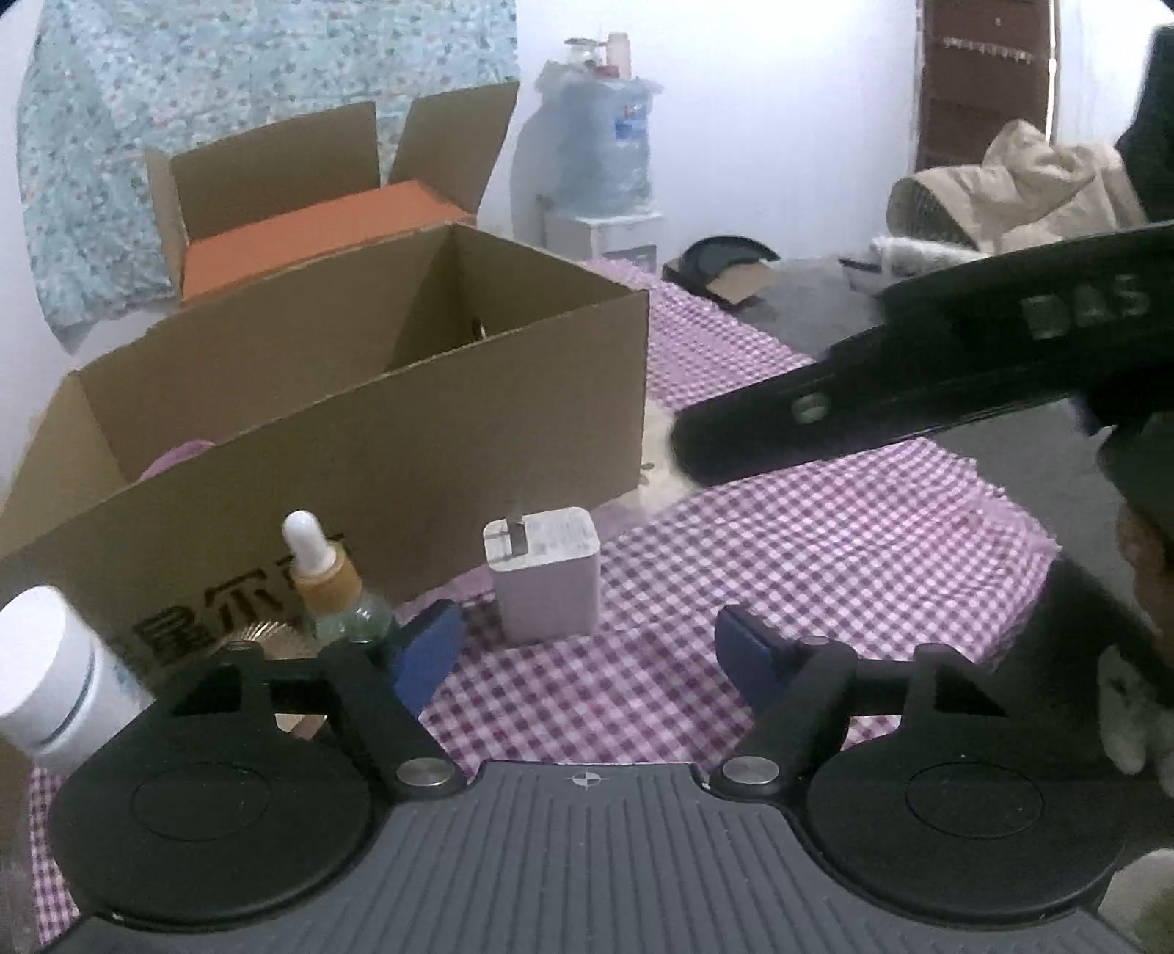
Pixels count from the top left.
the white charger width, estimated	41 millimeters
the white charger camera distance	206 millimeters
